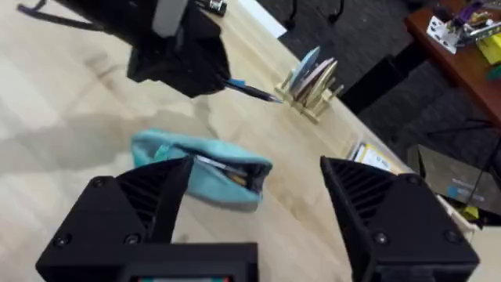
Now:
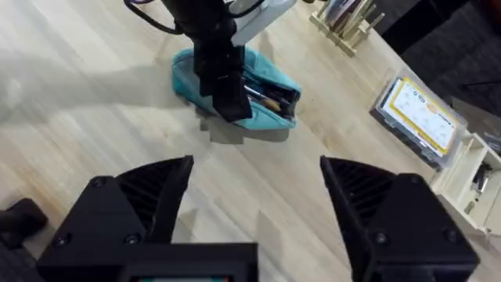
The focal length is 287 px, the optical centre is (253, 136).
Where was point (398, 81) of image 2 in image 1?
[362, 147]
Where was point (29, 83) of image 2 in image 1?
out of view
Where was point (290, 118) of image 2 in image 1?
[257, 191]
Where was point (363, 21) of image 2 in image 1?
[326, 90]
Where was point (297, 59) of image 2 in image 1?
[263, 129]
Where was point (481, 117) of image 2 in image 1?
[448, 164]
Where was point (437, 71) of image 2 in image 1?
[403, 121]
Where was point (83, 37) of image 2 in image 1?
[42, 115]
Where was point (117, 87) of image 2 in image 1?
[75, 166]
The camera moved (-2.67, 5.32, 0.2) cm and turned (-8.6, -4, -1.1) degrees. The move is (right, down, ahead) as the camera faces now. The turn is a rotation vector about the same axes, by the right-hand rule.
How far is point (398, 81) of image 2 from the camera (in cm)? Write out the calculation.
Match in image 1: (362, 147)
Lens distortion: small
With the camera's turn undone = (362, 147) rotated by (8.6, 4, 1.1) degrees = (386, 106)
Disparity in y = 106 − 81 = 25 px
Pixels from centre = 106 − 136 = -30 px
Depth = (focal length × move down − pixels from centre × move ahead) ÷ disparity = (287 × 5.32 − (-30) × 0.2) ÷ 25 = (1526.84 − (-6)) ÷ 25 = 1532.84 ÷ 25 = 61.3 cm
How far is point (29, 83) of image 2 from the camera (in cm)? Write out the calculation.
Match in image 1: out of view, so can't triangulate
Depth ≈ 43.7 cm
